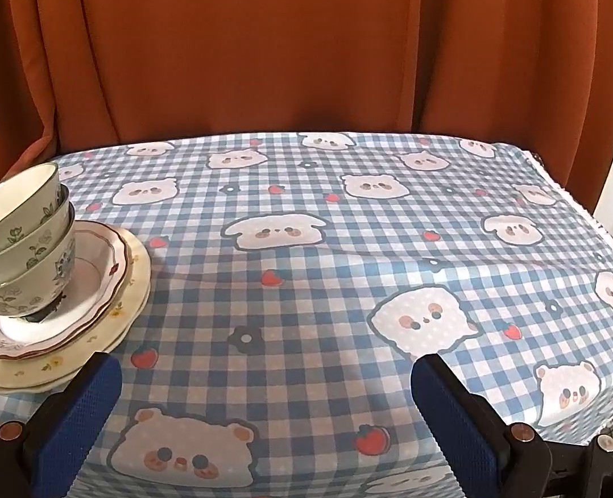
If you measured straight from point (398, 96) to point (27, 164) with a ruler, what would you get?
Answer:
29.8 in
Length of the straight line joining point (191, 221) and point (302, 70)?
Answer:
14.8 in
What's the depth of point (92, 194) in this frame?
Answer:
18.2 in
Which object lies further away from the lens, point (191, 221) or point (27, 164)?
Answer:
point (27, 164)
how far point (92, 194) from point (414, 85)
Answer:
25.0 in
